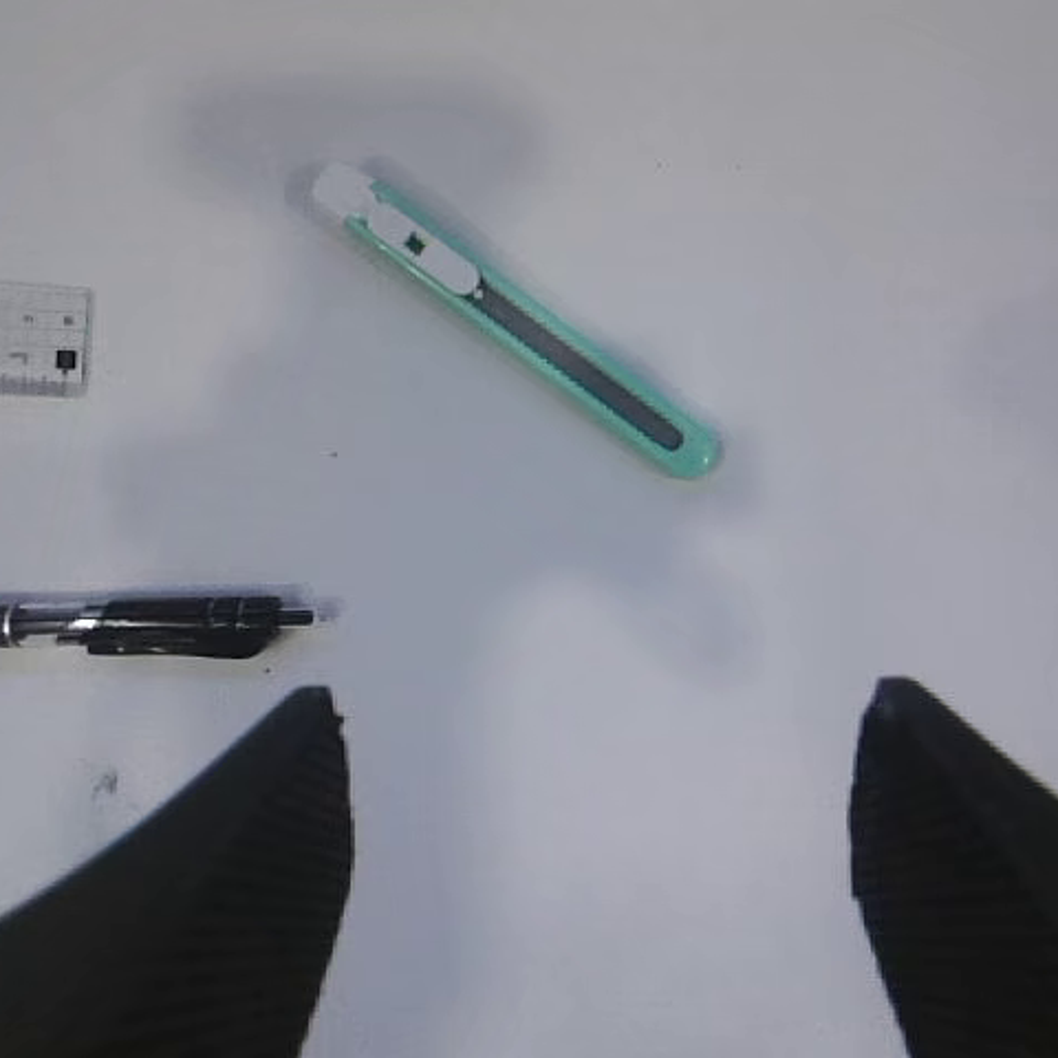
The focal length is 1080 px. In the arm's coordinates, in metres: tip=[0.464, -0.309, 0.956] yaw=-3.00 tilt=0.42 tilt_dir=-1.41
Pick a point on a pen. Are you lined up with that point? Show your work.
Pen: pixel (192, 627)
Spot straight below the gripper: (590, 574)
Gap right in the picture ≈ -0.102 m
Gap up in the picture ≈ -0.011 m
Picture right, in the arm's axes = (cos(yaw), sin(yaw)) = (cos(-3.00), sin(-3.00)) = (-0.990, -0.141)
Picture up, in the arm's axes = (-sin(yaw), cos(yaw)) = (0.141, -0.990)
Move = gap right * picture right + gap up * picture up = -0.102 * (-0.990, -0.141) + (-0.011) * (0.141, -0.990) = (0.099, 0.025) m
Target = tip + move = (0.464, -0.309) + (0.099, 0.025) = (0.563, -0.284) m
Length of the move = sqrt(0.099^2 + 0.025^2) = 0.102 m
Lined up (within 0.02 m)? 0.102 >= 0.02, so no
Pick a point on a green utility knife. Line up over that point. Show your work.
Green utility knife: pixel (373, 210)
Spot straight below the gripper: (590, 574)
Gap right in the picture ≈ -0.056 m
Gap up in the picture ≈ 0.097 m
Picture right, in the arm's axes = (cos(yaw), sin(yaw)) = (cos(-3.00), sin(-3.00)) = (-0.990, -0.141)
Picture up, in the arm's axes = (-sin(yaw), cos(yaw)) = (0.141, -0.990)
Move = gap right * picture right + gap up * picture up = -0.056 * (-0.990, -0.141) + 0.097 * (0.141, -0.990) = (0.069, -0.088) m
Target = tip + move = (0.464, -0.309) + (0.069, -0.088) = (0.533, -0.397) m
Length of the move = sqrt(0.069^2 + (-0.088)^2) = 0.112 m
Lined up already (within 0.02 m)? 0.112 >= 0.02, so no
